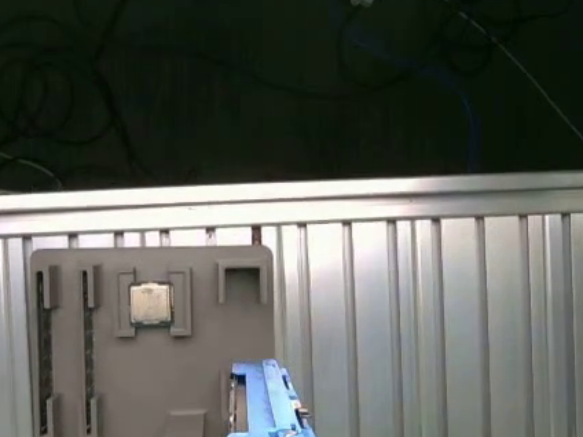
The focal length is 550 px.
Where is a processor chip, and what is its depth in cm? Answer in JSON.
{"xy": [151, 301], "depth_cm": 45.4}
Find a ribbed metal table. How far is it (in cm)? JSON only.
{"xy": [461, 355], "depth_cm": 48.7}
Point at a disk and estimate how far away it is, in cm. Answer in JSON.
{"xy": [267, 415], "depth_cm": 17.9}
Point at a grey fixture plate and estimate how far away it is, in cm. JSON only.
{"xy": [77, 396], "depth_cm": 46.3}
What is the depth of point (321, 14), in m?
1.309
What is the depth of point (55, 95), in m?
1.296
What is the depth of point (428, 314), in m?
0.485
